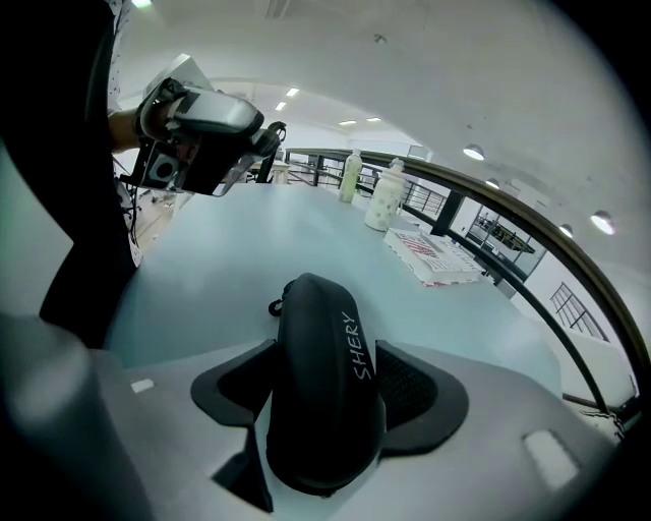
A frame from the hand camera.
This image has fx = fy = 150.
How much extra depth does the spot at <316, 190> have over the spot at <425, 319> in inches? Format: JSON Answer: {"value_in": 21.9}
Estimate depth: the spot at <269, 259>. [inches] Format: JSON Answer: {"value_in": 9.7}
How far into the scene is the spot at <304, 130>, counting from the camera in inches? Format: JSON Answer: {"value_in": 192.2}
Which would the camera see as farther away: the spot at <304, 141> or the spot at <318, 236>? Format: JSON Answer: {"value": "spot at <304, 141>"}
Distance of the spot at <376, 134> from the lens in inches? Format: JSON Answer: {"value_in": 191.3}
